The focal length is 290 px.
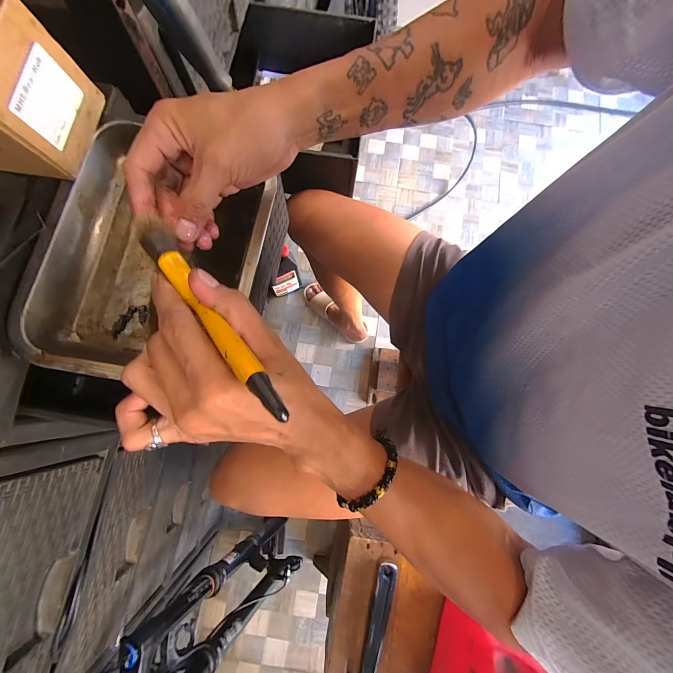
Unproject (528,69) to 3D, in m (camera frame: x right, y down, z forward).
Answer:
(0.181, -0.252, 0.277)

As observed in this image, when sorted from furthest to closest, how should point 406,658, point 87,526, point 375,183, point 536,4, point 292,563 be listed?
point 375,183, point 292,563, point 406,658, point 87,526, point 536,4

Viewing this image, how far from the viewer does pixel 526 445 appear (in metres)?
0.280

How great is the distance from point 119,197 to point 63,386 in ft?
0.666

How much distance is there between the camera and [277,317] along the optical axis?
1.050 meters

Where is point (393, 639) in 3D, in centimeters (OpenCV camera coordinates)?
(9.8, 52.6, 50.9)

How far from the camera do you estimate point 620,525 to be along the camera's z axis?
191 mm

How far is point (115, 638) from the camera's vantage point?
463 millimetres

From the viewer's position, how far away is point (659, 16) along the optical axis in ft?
0.615

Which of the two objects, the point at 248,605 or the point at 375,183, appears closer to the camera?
the point at 248,605

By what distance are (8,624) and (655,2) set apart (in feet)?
2.384

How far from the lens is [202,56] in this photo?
0.305 metres

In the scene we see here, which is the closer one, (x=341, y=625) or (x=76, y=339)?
(x=76, y=339)

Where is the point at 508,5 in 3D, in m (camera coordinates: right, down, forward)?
(0.141, -0.270, 0.240)

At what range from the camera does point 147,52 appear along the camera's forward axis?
33.7 centimetres

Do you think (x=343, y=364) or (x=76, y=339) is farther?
(x=343, y=364)

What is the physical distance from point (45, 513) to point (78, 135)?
1.226 ft

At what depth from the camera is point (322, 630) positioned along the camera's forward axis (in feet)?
2.870

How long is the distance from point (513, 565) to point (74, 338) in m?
0.441

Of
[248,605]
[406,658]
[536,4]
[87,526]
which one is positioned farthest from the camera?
[248,605]

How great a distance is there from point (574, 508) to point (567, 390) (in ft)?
0.292

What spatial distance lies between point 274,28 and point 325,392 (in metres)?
0.920

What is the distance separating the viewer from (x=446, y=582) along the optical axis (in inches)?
9.11
